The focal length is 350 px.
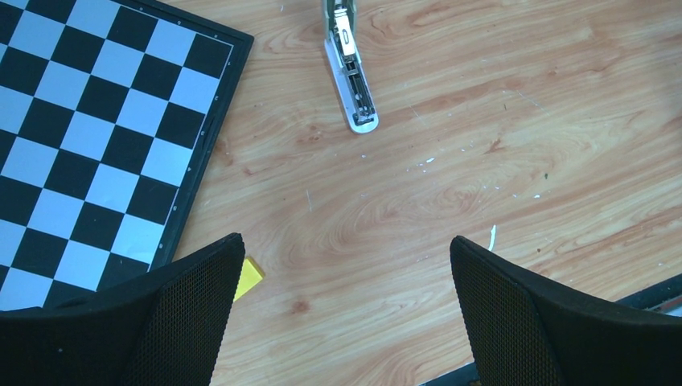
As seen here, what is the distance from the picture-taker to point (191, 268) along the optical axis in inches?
3.95

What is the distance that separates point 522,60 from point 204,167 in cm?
35.5

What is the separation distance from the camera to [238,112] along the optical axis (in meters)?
0.344

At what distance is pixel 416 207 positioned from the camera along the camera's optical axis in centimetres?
35.8

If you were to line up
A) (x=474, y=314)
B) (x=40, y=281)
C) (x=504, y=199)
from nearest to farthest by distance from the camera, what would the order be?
(x=474, y=314), (x=40, y=281), (x=504, y=199)

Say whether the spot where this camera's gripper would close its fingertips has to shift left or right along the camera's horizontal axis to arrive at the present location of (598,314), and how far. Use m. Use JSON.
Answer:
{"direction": "right", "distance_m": 0.049}

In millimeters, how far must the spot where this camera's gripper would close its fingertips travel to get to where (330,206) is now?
200

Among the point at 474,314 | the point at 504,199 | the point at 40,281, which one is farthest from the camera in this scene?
the point at 504,199

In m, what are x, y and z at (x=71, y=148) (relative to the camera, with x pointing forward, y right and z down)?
(0.303, -0.244, -0.043)

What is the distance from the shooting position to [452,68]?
1.225 feet

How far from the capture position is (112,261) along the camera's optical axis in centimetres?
30.2

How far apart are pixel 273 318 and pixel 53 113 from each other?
0.270 meters

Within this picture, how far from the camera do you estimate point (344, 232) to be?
13.70 inches

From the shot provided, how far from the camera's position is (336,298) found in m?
0.343

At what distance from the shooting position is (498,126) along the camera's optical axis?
37.5cm

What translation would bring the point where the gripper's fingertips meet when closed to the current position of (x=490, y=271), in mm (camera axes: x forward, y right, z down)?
(-44, 45, 4)

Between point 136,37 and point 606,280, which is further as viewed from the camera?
point 606,280

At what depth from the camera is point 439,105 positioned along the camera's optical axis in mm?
369

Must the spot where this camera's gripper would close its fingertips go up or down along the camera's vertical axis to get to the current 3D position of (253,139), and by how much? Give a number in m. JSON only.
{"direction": "up", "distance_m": 0.075}

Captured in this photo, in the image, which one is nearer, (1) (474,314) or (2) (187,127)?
(1) (474,314)

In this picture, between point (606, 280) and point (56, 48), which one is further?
point (606, 280)

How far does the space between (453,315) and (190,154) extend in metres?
0.301

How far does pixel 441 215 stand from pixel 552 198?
0.128m

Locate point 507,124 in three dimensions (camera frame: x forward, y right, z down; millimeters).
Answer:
(376, 174, -79)

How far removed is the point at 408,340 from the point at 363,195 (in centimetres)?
15.2

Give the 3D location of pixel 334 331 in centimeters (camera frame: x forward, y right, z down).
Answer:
(34.0, -1.2, 13.3)

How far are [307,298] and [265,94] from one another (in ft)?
0.679
